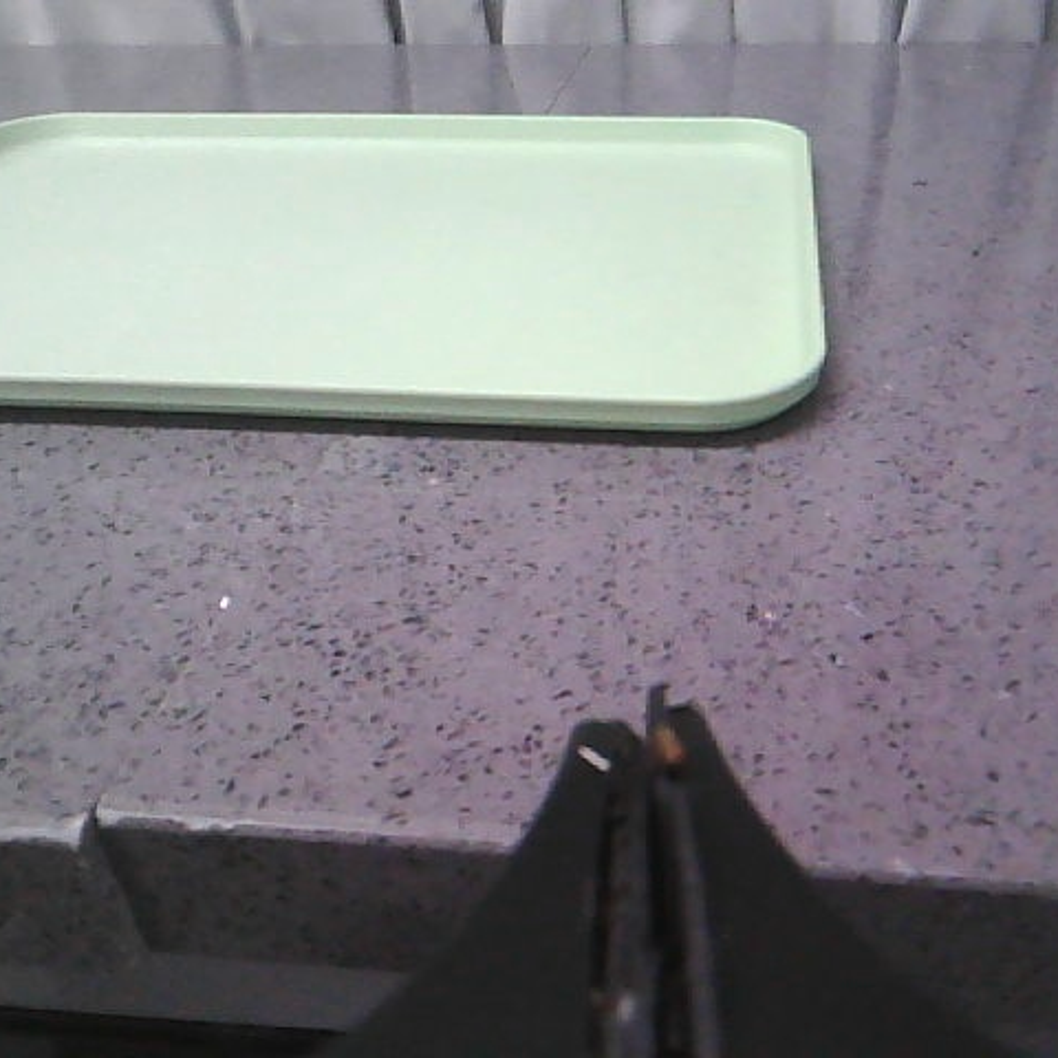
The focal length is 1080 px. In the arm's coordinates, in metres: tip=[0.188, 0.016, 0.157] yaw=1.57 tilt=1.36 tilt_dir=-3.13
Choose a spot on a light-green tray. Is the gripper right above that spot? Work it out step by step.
Light-green tray: pixel (371, 265)
Spot straight below the gripper: below the picture
Gap right in the picture ≈ -0.095 m
Gap up in the picture ≈ 0.285 m
Picture right, in the arm's axes = (cos(yaw), sin(yaw)) = (cos(1.57), sin(1.57)) = (0.001, 1.000)
Picture up, in the arm's axes = (-sin(yaw), cos(yaw)) = (-1.000, 0.001)
Move = gap right * picture right + gap up * picture up = -0.095 * (0.001, 1.000) + 0.285 * (-1.000, 0.001) = (-0.285, -0.095) m
Goal = tip + move = (0.188, 0.016) + (-0.285, -0.095) = (-0.097, -0.079) m
Length of the move = sqrt((-0.285)^2 + (-0.095)^2) = 0.300 m
Lined up (within 0.02 m)? 0.300 >= 0.02, so no
